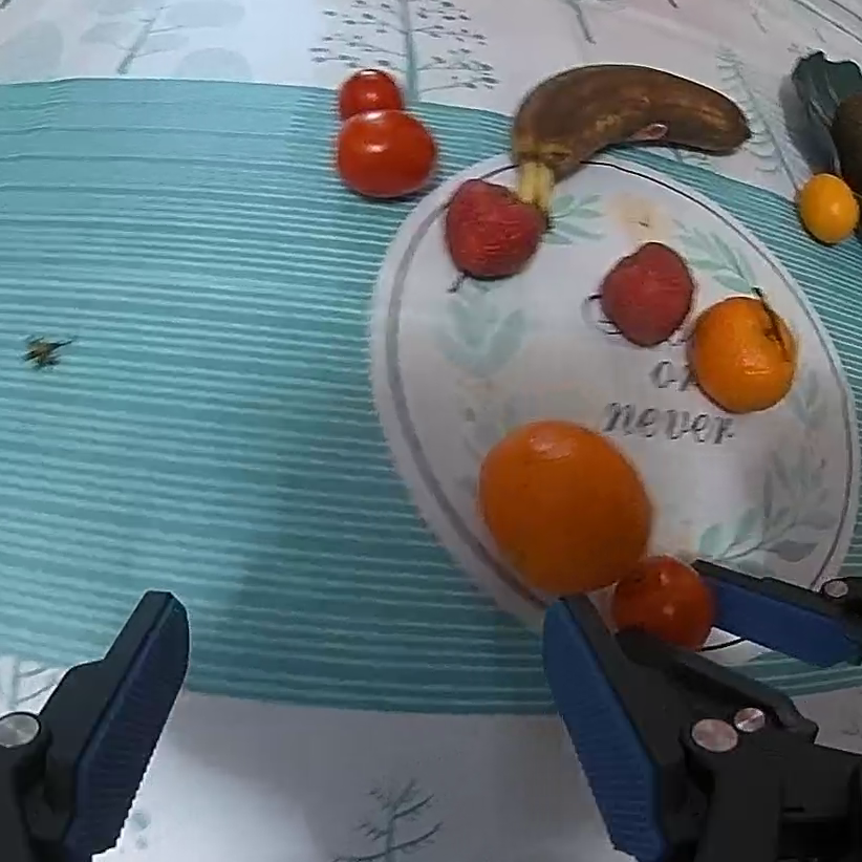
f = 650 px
**In the image, does the brown banana appear up or down from the small orange at 561,498?**
Up

**Is the small orange at 561,498 a place that the brown banana reaches by moving closer to the camera or farther from the camera?**
Closer

**Does the small orange at 561,498 span less than 7 cm in width? (Y/N)**
Y

